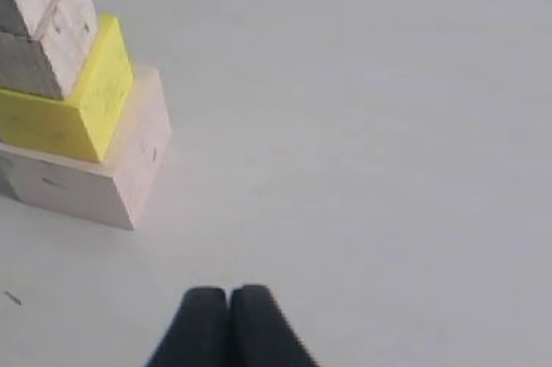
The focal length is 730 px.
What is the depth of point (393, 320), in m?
0.433
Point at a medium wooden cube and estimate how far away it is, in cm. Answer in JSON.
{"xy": [40, 66], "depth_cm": 33.5}
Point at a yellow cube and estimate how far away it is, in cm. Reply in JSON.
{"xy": [75, 128], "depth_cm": 37.8}
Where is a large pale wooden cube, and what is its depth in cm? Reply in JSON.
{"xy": [107, 192], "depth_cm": 42.7}
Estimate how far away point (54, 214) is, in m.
0.485
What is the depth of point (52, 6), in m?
0.327
